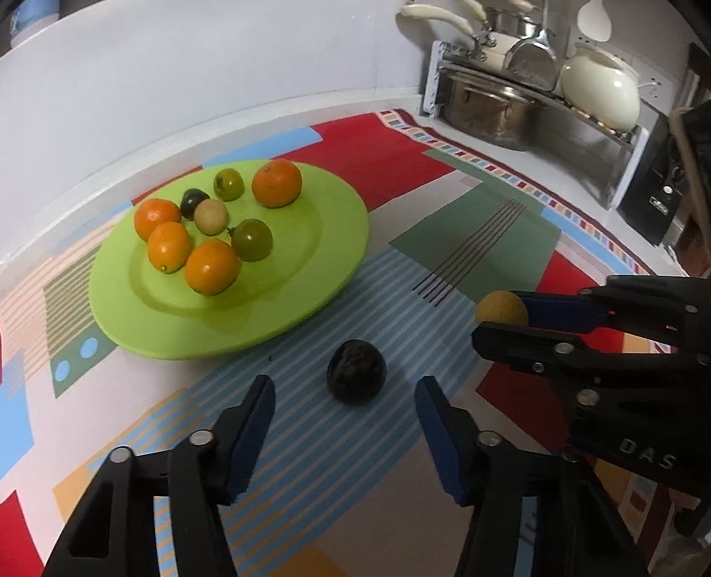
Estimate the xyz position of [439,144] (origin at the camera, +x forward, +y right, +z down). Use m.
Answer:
(0.394, 0.127, -0.218)

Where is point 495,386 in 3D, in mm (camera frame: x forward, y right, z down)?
(147, 79, 54)

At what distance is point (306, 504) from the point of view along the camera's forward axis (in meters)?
0.102

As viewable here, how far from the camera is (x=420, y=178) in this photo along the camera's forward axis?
0.993 ft

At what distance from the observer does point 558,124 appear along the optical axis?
1.539 feet

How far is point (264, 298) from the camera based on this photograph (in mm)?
163

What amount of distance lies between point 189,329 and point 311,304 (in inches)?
2.74

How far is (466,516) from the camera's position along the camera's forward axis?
99 mm

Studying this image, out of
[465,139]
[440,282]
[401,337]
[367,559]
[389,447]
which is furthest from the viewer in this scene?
[465,139]

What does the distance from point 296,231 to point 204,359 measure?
0.377 feet

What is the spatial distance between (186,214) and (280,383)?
16.6 centimetres

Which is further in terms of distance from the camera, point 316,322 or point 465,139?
point 465,139

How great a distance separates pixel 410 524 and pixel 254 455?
0.078m

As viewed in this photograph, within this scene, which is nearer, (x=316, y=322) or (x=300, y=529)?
(x=300, y=529)

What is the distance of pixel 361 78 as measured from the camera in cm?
38.1

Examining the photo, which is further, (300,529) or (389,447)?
(389,447)

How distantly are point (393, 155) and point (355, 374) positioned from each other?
0.297m

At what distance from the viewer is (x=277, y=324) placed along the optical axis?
0.144 meters

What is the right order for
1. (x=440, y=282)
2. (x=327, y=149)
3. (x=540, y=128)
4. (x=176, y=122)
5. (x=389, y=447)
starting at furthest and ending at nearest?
1. (x=540, y=128)
2. (x=327, y=149)
3. (x=176, y=122)
4. (x=440, y=282)
5. (x=389, y=447)

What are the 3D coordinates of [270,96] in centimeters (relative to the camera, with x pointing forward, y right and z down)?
(30.3, -10.4, -24.4)

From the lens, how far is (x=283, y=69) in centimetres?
28.7

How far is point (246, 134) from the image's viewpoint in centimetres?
29.9

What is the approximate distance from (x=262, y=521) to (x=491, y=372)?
0.142 meters
